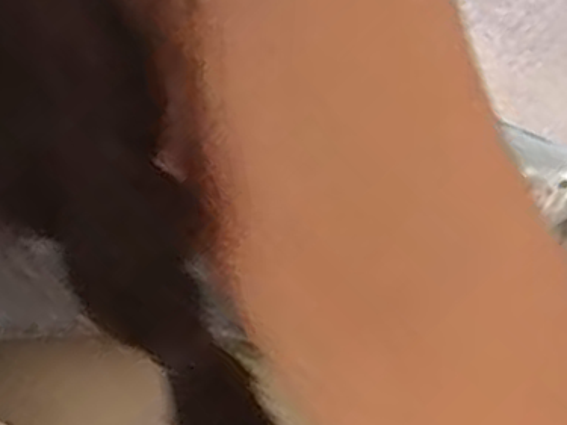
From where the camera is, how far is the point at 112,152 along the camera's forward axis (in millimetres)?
167

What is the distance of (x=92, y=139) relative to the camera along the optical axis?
0.167m

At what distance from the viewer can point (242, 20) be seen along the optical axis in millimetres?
152

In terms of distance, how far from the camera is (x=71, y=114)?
0.165 meters

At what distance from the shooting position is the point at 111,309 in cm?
18.1
